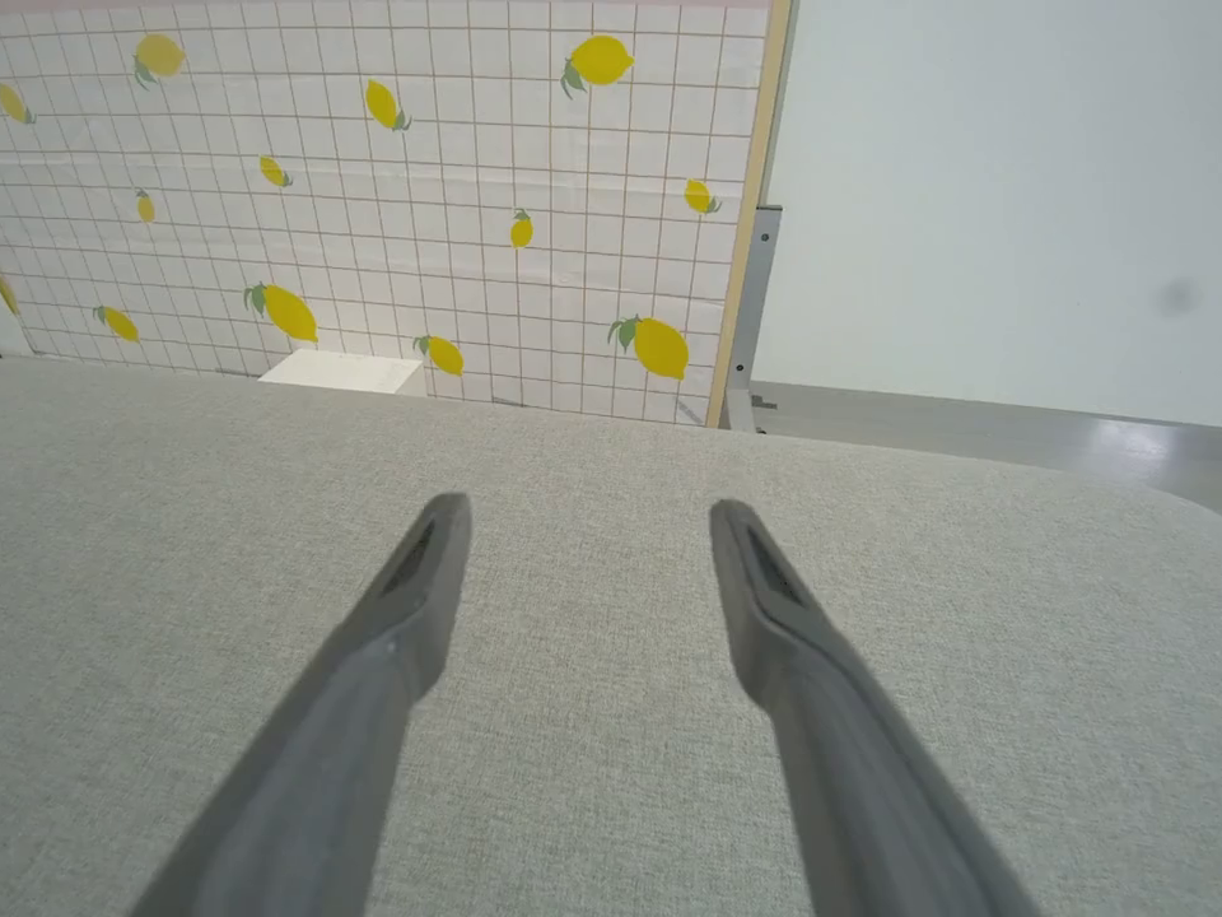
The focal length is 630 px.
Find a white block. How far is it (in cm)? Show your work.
Location: (315, 367)
Edges: (276, 364), (425, 378)
Size in pixels = √((425 − 276)² + (378 − 364)²) = 150 px
Real size ≈ 23.1 cm
Depth = focal length × real size ÷ size in pixels = 630 × 23.1 ÷ 150 = 97.0 cm
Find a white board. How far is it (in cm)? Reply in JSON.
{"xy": [1078, 170], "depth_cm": 83.3}
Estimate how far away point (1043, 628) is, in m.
0.276
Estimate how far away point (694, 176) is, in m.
0.769
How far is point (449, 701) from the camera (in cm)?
23.7
